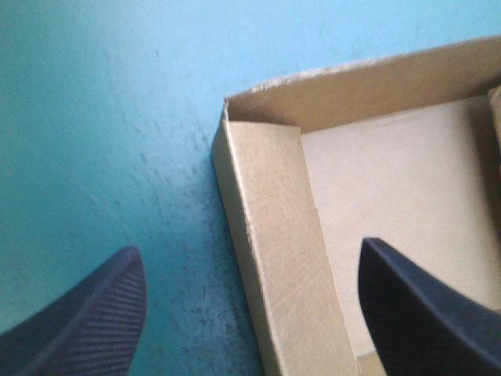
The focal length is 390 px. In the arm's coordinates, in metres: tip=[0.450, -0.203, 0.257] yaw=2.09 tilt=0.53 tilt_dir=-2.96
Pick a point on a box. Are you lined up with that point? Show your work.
Box: pixel (331, 157)
Going straight down, the gripper lands at: (205, 242)
Error right in the picture ~ 0.101 m
Error up in the picture ~ 0.063 m
Picture right, in the arm's axes = (cos(yaw), sin(yaw)) = (cos(2.09), sin(2.09)) = (-0.496, 0.868)
Picture up, in the arm's axes = (-sin(yaw), cos(yaw)) = (-0.868, -0.496)
Move = error right * picture right + error up * picture up = 0.101 * (-0.496, 0.868) + 0.063 * (-0.868, -0.496) = (-0.105, 0.056) m
New position = tip + move = (0.450, -0.203) + (-0.105, 0.056) = (0.345, -0.147) m
Distance to move = sqrt((-0.105)**2 + 0.056**2) = 0.119 m
Lined up (within 0.02 m)? 0.119 >= 0.02, so no
